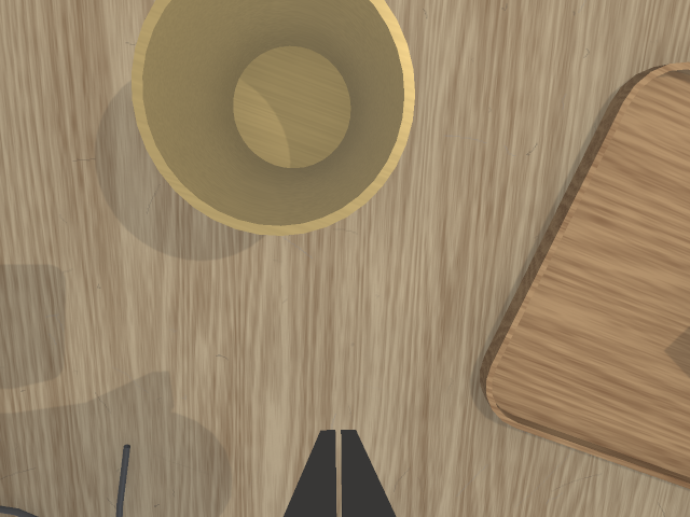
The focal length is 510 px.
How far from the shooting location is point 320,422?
25.3 centimetres

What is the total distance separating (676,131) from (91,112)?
0.821 ft

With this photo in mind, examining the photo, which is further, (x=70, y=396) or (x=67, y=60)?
(x=70, y=396)

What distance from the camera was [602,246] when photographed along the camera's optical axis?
0.763 feet

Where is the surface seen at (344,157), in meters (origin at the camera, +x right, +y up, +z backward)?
(0.000, 0.038, -0.195)

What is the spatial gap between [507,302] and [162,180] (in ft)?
0.545

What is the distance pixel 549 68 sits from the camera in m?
0.216

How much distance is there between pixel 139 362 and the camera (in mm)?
242

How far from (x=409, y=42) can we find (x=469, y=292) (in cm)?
11.3

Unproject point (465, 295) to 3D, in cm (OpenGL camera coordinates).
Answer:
(5.6, -1.7, -23.9)

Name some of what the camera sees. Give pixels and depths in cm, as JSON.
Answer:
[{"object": "cup", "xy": [273, 107], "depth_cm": 21.2}]

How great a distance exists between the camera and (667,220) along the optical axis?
23.1cm

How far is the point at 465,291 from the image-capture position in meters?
0.239

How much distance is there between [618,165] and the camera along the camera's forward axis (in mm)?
224

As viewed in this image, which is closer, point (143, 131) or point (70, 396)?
point (143, 131)

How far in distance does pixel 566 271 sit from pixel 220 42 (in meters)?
0.176

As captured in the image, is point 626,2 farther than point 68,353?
No

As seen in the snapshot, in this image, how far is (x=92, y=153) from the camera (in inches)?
8.58
